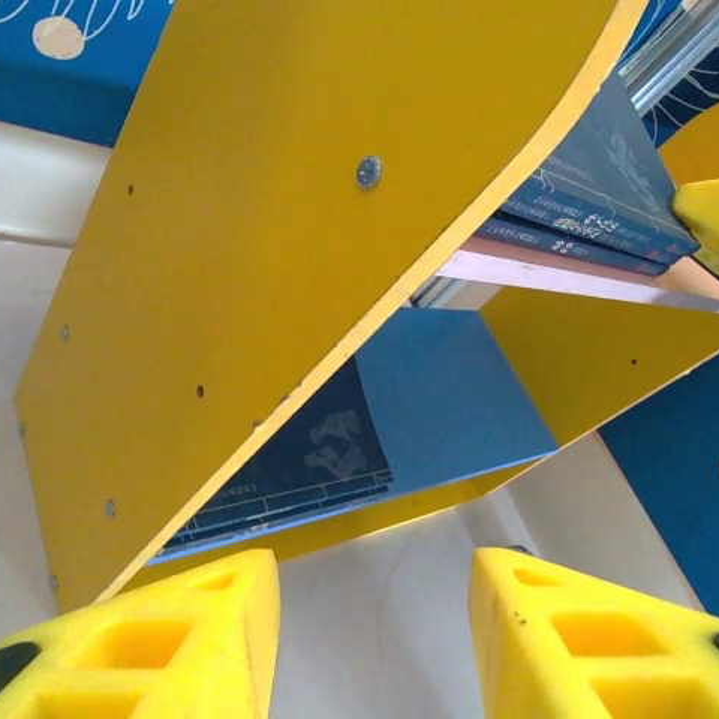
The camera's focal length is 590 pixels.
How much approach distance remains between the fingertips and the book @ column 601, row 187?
Around 16 centimetres to go.

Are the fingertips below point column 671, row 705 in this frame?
No.

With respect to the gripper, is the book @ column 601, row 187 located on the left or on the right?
That's right.

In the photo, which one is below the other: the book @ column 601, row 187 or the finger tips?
The finger tips appear below the book @ column 601, row 187 in the photo.

